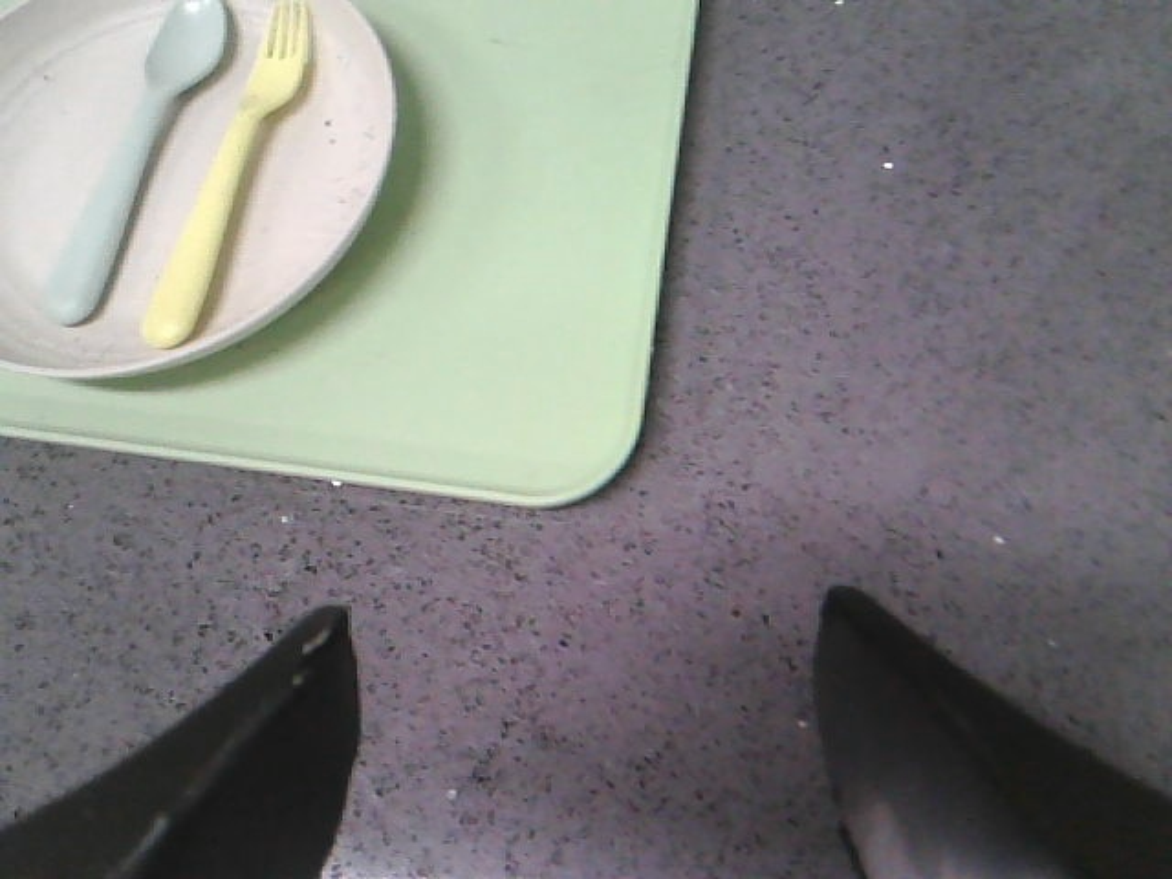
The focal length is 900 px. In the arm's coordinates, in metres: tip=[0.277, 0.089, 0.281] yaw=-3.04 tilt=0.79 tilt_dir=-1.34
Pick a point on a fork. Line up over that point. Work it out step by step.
Fork: at (282, 59)
Going straight down, the gripper lands at: (679, 759)
Gap right in the picture ≈ -0.148 m
Gap up in the picture ≈ 0.276 m
Picture right, in the arm's axes = (cos(yaw), sin(yaw)) = (cos(-3.04), sin(-3.04)) = (-0.995, -0.101)
Picture up, in the arm's axes = (-sin(yaw), cos(yaw)) = (0.101, -0.995)
Move = gap right * picture right + gap up * picture up = -0.148 * (-0.995, -0.101) + 0.276 * (0.101, -0.995) = (0.175, -0.260) m
New position = tip + move = (0.277, 0.089) + (0.175, -0.260) = (0.452, -0.171) m
Length of the move = sqrt(0.175^2 + (-0.260)^2) = 0.313 m
Lined up before moving (within 0.02 m)? 0.313 >= 0.02, so no
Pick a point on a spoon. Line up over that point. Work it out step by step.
Spoon: at (185, 54)
Going straight down, the gripper lands at: (679, 759)
Gap right in the picture ≈ -0.186 m
Gap up in the picture ≈ 0.277 m
Picture right, in the arm's axes = (cos(yaw), sin(yaw)) = (cos(-3.04), sin(-3.04)) = (-0.995, -0.101)
Picture up, in the arm's axes = (-sin(yaw), cos(yaw)) = (0.101, -0.995)
Move = gap right * picture right + gap up * picture up = -0.186 * (-0.995, -0.101) + 0.277 * (0.101, -0.995) = (0.213, -0.257) m
New position = tip + move = (0.277, 0.089) + (0.213, -0.257) = (0.490, -0.168) m
Length of the move = sqrt(0.213^2 + (-0.257)^2) = 0.334 m
Lined up before moving (within 0.02 m)? 0.334 >= 0.02, so no
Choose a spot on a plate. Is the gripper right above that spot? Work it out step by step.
Plate: at (70, 68)
Going straight down, the gripper lands at: (679, 759)
Gap right in the picture ≈ -0.241 m
Gap up in the picture ≈ 0.280 m
Picture right, in the arm's axes = (cos(yaw), sin(yaw)) = (cos(-3.04), sin(-3.04)) = (-0.995, -0.101)
Picture up, in the arm's axes = (-sin(yaw), cos(yaw)) = (0.101, -0.995)
Move = gap right * picture right + gap up * picture up = -0.241 * (-0.995, -0.101) + 0.280 * (0.101, -0.995) = (0.268, -0.254) m
New position = tip + move = (0.277, 0.089) + (0.268, -0.254) = (0.545, -0.165) m
Length of the move = sqrt(0.268^2 + (-0.254)^2) = 0.369 m
Lined up (within 0.02 m)? 0.369 >= 0.02, so no
